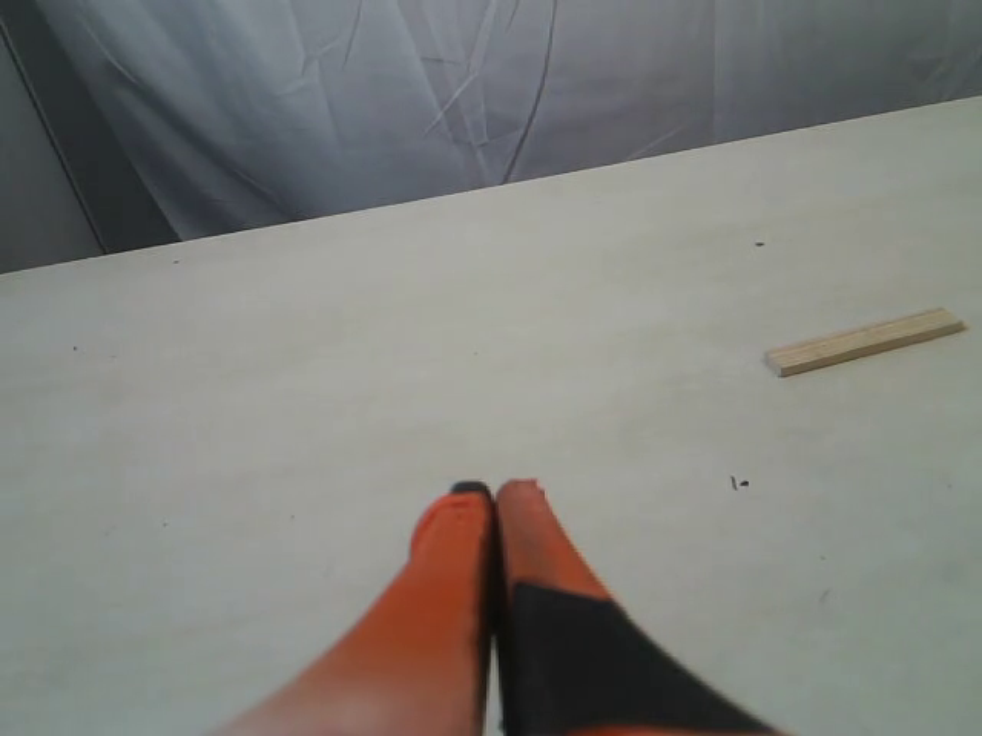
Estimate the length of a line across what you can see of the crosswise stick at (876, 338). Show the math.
True size: about 11.4 cm
Endpoints: (767, 366), (958, 318)
Size in pixels = sqrt((958 - 767)^2 + (366 - 318)^2) = 197 px
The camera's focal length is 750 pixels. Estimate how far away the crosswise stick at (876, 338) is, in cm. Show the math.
Distance = focal length * true size / size in pixels = 750 * 11.4 / 197 = 43.4 cm
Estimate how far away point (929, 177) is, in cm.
59.3
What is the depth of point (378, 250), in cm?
60.3
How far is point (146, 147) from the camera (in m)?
0.865
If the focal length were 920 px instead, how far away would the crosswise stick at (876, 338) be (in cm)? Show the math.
Distance = focal length * true size / size in pixels = 920 * 11.4 / 197 = 53.2 cm
